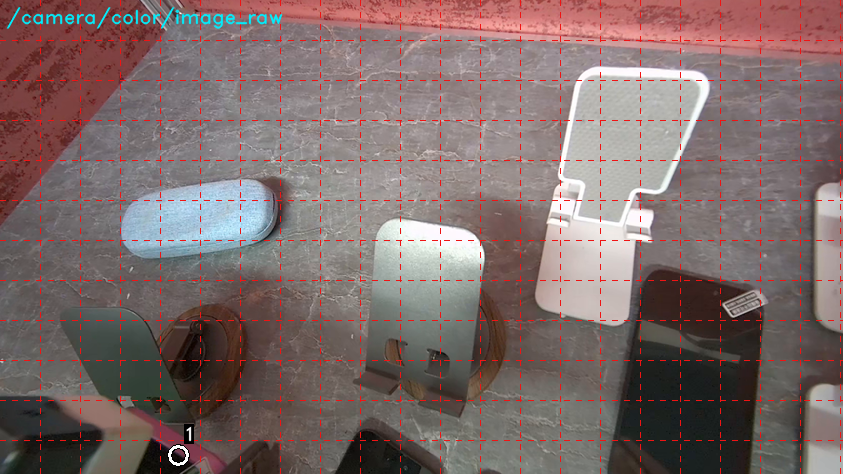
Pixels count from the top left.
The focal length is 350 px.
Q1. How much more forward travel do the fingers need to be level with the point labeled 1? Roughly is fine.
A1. Moving straight along its axis, the tool tip reaches the level of the point labeled 1 after 5 cm.

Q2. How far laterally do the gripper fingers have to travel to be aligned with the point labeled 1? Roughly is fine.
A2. The sideways correction needed to align the end effector with the point labeled 1 is 12 cm left.

